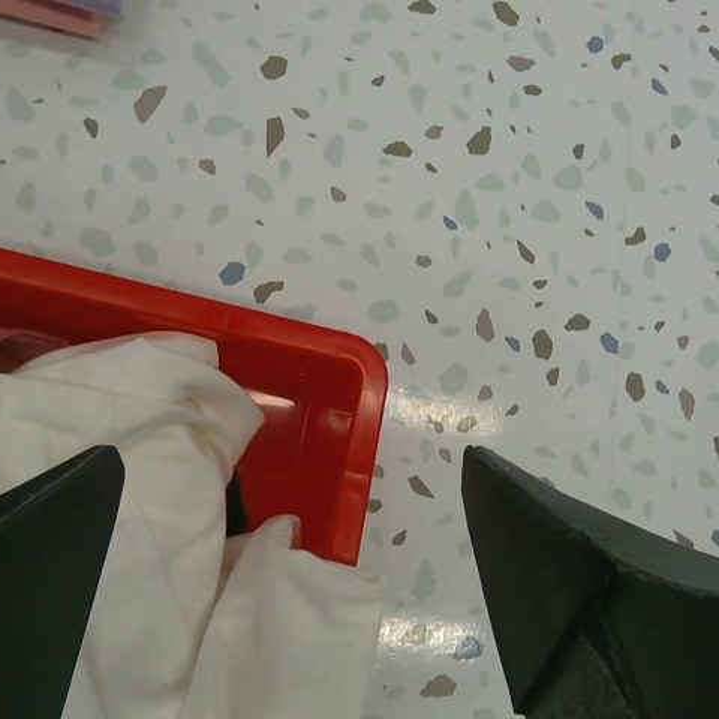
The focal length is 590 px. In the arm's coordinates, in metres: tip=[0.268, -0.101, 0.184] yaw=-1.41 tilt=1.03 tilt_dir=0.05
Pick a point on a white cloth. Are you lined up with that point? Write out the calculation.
White cloth: pixel (179, 569)
Where the gripper would land, going straight down: (238, 466)
Error right in the picture ≈ -0.028 m
Error up in the picture ≈ -0.042 m
Picture right, in the arm's axes = (cos(yaw), sin(yaw)) = (cos(-1.41), sin(-1.41)) = (0.160, -0.987)
Picture up, in the arm's axes = (-sin(yaw), cos(yaw)) = (0.987, 0.160)
Move = error right * picture right + error up * picture up = -0.028 * (0.160, -0.987) + (-0.042) * (0.987, 0.160) = (-0.046, 0.021) m
Target = tip + move = (0.268, -0.101) + (-0.046, 0.021) = (0.222, -0.080) m
Length of the move = sqrt((-0.046)^2 + 0.021^2) = 0.051 m
Lined up (within 0.02 m)? 0.051 >= 0.02, so no
